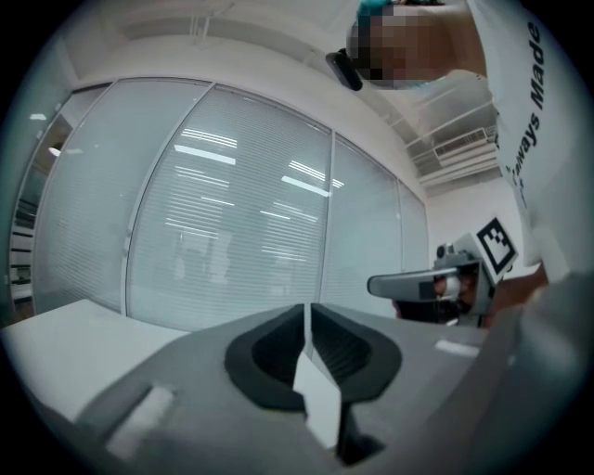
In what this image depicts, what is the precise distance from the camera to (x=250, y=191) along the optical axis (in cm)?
88.1

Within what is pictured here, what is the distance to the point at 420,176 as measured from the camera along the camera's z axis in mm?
2532

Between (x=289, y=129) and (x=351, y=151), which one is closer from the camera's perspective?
(x=289, y=129)

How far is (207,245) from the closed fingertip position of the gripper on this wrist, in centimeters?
82.2

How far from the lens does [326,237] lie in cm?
112.1

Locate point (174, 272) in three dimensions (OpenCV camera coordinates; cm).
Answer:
(-70.0, 19.9, 62.1)

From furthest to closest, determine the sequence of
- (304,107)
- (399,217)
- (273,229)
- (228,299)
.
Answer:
(399,217) > (304,107) > (273,229) > (228,299)

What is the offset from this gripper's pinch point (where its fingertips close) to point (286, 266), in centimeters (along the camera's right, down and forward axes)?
(-10.0, 15.1, 83.0)

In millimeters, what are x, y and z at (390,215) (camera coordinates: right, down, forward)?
(1165, -273, 1616)

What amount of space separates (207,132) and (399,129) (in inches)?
133.81

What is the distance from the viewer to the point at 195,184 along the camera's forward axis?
28.33 inches

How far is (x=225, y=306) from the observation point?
0.731 meters

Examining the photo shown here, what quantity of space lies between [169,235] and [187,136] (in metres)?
0.695

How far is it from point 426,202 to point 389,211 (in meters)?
1.919

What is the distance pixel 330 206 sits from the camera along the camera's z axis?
3.882 feet

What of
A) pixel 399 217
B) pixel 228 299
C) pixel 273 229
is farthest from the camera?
pixel 399 217

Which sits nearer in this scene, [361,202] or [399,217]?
[361,202]

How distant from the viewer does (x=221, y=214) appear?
0.782 meters

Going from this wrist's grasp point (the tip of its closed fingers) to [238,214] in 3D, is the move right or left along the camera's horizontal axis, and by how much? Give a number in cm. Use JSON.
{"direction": "left", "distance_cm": 39.1}

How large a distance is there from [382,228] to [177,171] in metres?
1.951

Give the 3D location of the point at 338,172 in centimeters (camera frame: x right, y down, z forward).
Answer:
(37.8, -64.0, 128.4)

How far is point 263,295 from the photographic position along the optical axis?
846 millimetres

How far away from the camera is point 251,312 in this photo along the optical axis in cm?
79.6

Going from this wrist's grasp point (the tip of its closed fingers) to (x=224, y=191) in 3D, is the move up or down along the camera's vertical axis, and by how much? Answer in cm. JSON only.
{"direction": "up", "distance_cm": 34.1}

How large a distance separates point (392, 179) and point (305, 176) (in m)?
1.534

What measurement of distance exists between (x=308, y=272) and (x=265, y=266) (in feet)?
1.054

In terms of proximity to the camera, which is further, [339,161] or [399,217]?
[399,217]
